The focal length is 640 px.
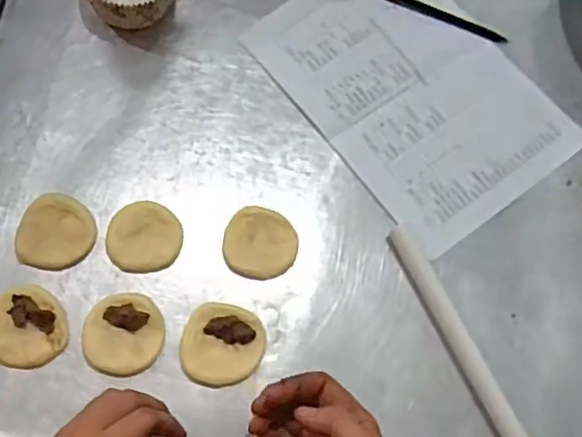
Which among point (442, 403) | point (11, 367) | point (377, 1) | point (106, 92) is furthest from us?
point (377, 1)

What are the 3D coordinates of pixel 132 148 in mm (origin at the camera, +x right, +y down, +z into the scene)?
(-152, -67, 603)

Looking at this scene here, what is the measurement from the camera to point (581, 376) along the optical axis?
0.60m

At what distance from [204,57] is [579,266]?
40.8 centimetres

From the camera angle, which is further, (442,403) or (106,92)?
(106,92)

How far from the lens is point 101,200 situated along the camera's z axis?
0.58 metres

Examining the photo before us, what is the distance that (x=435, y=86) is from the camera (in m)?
0.68

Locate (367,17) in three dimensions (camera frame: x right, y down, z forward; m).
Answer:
(0.072, -0.198, 0.681)

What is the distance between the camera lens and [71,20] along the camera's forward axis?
64.4cm

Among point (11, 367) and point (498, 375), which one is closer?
point (11, 367)

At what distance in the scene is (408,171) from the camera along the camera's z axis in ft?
2.10

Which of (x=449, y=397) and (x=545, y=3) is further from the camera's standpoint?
(x=545, y=3)

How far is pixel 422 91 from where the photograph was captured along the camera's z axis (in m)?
0.67

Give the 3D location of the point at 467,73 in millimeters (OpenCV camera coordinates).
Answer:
(171, -141, 687)

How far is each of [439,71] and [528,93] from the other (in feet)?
0.30

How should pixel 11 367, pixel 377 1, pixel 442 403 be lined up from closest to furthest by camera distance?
1. pixel 11 367
2. pixel 442 403
3. pixel 377 1

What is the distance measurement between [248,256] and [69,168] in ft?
0.61

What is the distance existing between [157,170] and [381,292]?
0.775 ft

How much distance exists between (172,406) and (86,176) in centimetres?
22.7

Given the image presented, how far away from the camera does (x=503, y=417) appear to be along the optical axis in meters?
0.56

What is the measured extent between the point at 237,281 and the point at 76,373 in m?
0.16

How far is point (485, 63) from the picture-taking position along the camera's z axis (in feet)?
2.28

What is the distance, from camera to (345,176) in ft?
2.06
